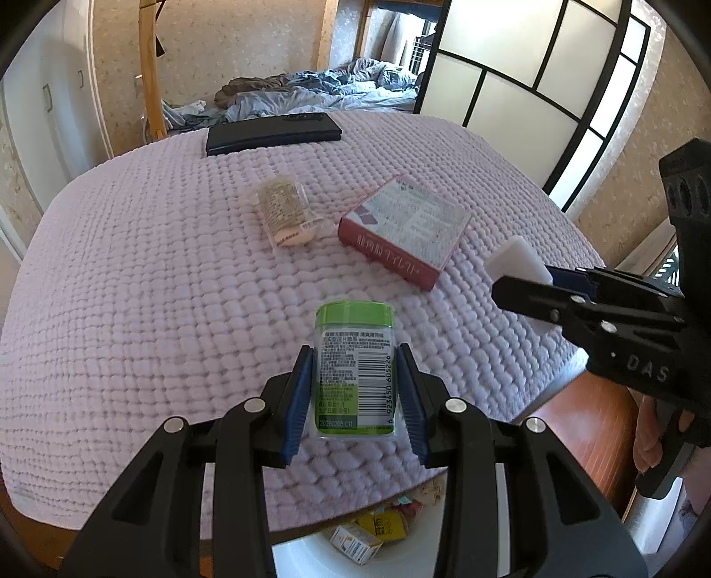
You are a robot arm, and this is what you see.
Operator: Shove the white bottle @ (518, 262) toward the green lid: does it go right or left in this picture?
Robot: left
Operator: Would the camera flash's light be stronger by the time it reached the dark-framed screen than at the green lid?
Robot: no
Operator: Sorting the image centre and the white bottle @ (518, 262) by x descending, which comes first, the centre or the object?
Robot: the object
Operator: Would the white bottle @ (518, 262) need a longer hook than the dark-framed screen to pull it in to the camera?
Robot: no
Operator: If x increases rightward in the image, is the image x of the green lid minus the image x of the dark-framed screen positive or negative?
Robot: negative
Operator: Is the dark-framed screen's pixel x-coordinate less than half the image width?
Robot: no
